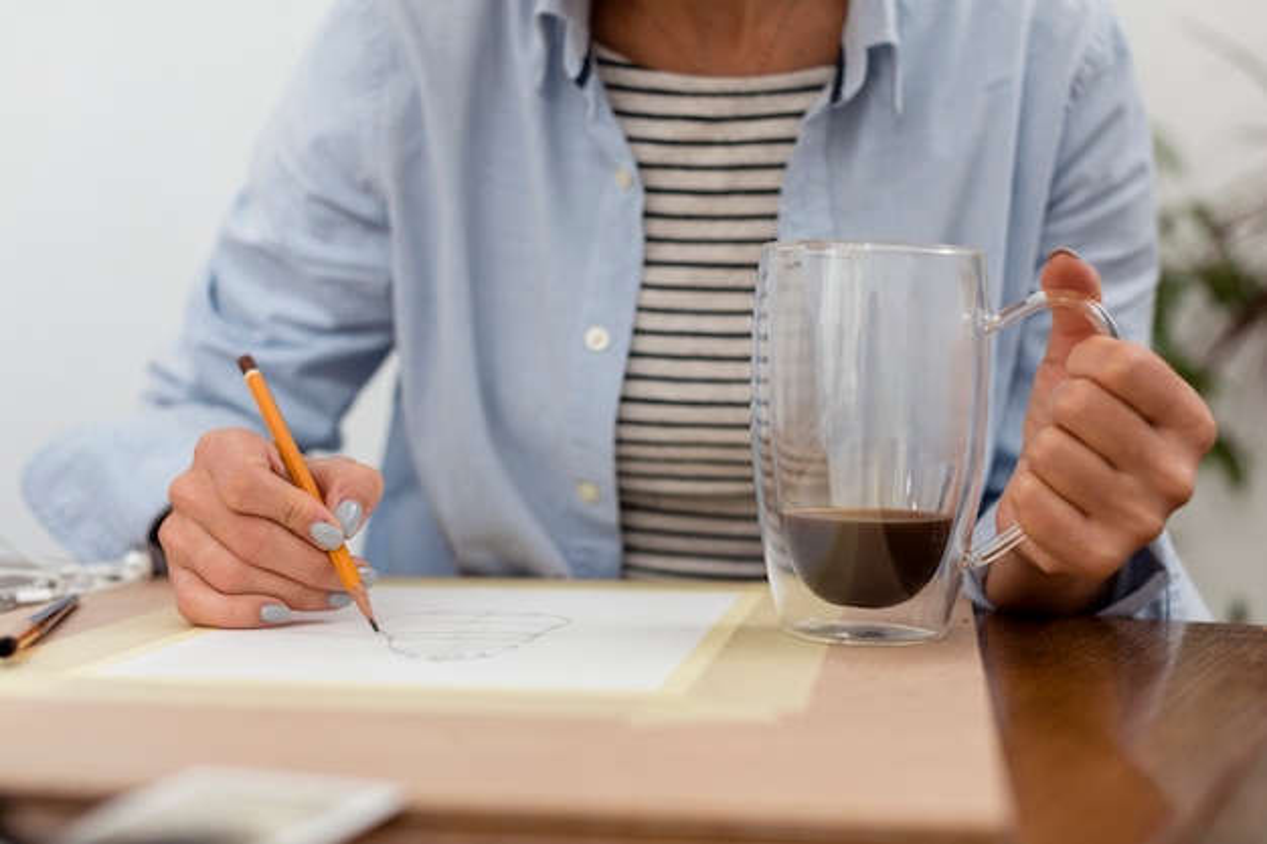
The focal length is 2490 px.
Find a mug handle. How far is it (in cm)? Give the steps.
Location: (1010, 320)
Opposite edges: (984, 565), (1061, 290)
Size in the image = sqrt((1061 - 984)^2 + (565 - 290)^2) = 286 px
Real size: about 10.8 cm
Distance from the camera = focal length * real size / size in the image = 2490 * 10.8 / 286 = 94.0 cm
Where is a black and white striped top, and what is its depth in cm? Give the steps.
Location: (699, 308)
Opposite edges: (683, 575), (711, 77)
Size in the image = sqrt((711 - 683)^2 + (575 - 77)^2) = 499 px
Real size: about 25.0 cm
Distance from the camera = focal length * real size / size in the image = 2490 * 25.0 / 499 = 124.7 cm
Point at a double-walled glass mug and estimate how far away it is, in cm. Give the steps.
Location: (875, 432)
Opposite edges: (859, 638), (891, 245)
Size in the image = sqrt((891 - 859)^2 + (638 - 245)^2) = 394 px
Real size: about 14.5 cm
Distance from the camera = focal length * real size / size in the image = 2490 * 14.5 / 394 = 91.6 cm
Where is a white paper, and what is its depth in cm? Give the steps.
Location: (464, 640)
Opposite edges: (100, 670), (737, 598)
Size in the image = sqrt((737 - 100)^2 + (670 - 598)^2) = 641 px
Real size: about 23.6 cm
Distance from the camera = focal length * real size / size in the image = 2490 * 23.6 / 641 = 91.7 cm
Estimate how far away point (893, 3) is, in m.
1.203
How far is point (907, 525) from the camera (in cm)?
91.9
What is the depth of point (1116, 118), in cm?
123.5
